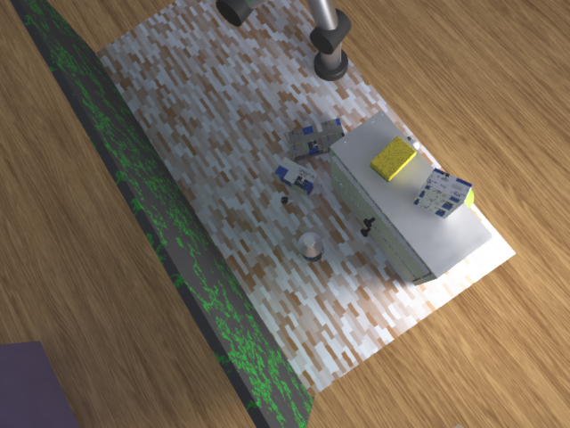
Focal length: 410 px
(1) How much distance separates the camera from the bottle located at (311, 247) (meters)? A rough figure will do.
Solution: 1.12 m.
(2) How much distance separates the camera from the surface at (379, 237) (meters)? A rough figure will do.
Solution: 1.18 m.
(3) How much distance separates the camera from the surface at (335, 77) (meters)? A rough figure will do.
Solution: 1.40 m.
(4) How much distance separates the camera from the box located at (442, 193) (meters)? A rough figure will do.
Solution: 0.86 m.
(5) How much distance separates the camera from the surface at (427, 61) (meters)? A rough figure will do.
Solution: 2.33 m.
